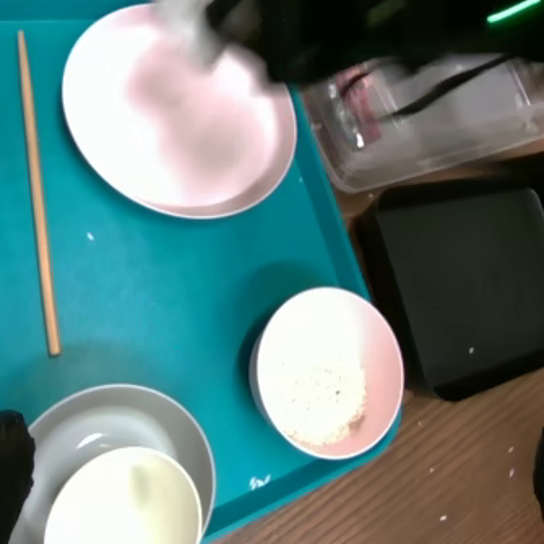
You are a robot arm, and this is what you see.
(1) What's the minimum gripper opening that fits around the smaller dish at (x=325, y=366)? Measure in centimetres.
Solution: 12.1 centimeters
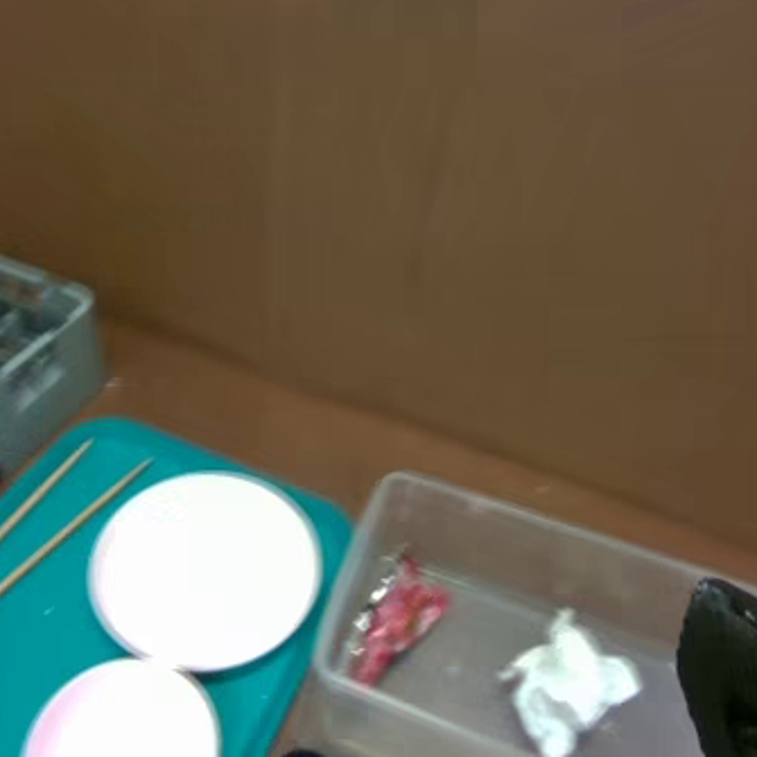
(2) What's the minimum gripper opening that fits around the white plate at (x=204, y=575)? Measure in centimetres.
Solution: 18.8 centimeters
